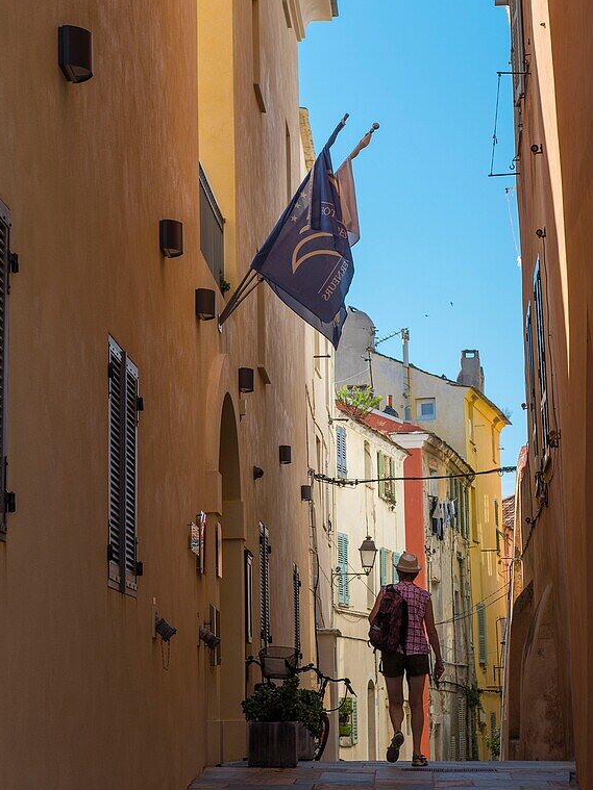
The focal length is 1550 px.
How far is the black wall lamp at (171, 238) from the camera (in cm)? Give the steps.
Edges: (171, 218), (171, 259)
Physical size ≈ 25.5 cm
Size in the image = 259 - 218 = 41 px
Distance = focal length · physical size / size in the image = 1550 · 25.5 / 41 = 964.0 cm
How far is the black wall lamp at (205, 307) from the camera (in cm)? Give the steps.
Edges: (204, 288), (204, 322)
Physical size ≈ 26.4 cm
Size in the image = 322 - 288 = 34 px
Distance = focal length · physical size / size in the image = 1550 · 26.4 / 34 = 1203.5 cm
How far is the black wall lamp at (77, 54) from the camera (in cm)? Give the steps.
Edges: (73, 25), (75, 84)
Physical size ≈ 24.5 cm
Size in the image = √((75 - 73)² + (84 - 25)²) = 59 px
Distance = focal length · physical size / size in the image = 1550 · 24.5 / 59 = 643.6 cm
